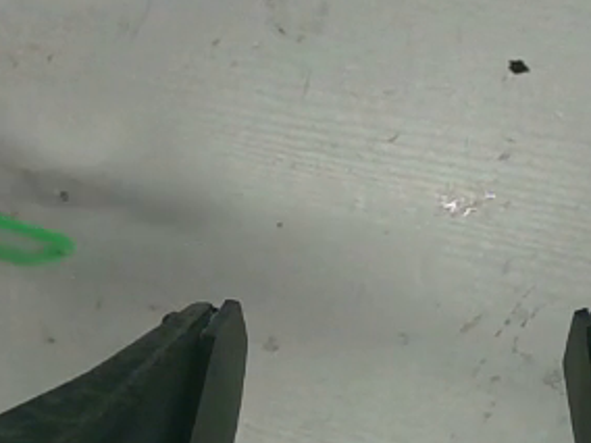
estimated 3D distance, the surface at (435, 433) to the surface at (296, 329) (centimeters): 5.6
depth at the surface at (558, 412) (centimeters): 26.4
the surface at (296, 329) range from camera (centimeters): 29.6
